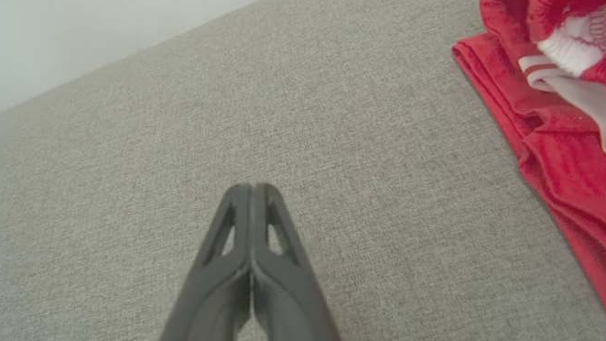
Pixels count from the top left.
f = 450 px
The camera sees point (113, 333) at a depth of 19.6 cm.
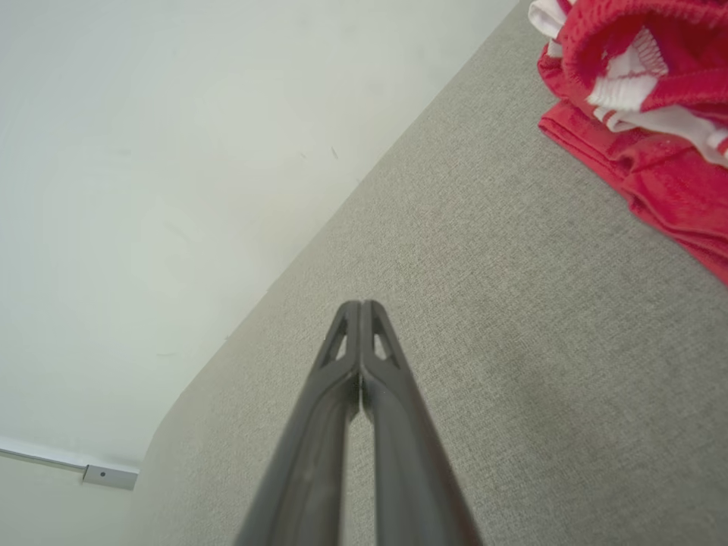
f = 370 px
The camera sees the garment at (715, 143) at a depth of 11.7 cm.
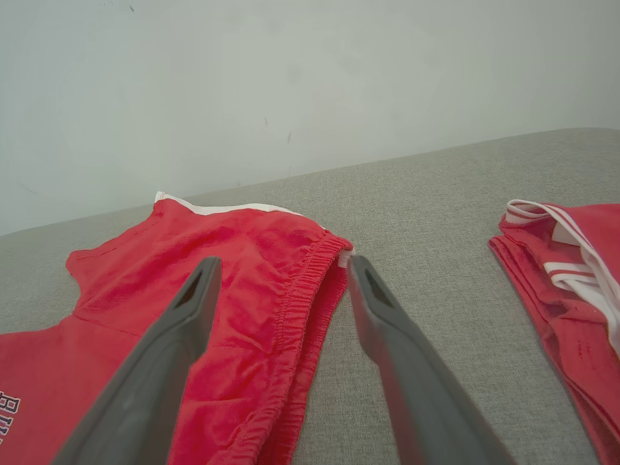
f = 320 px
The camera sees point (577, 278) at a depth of 18.1 cm.
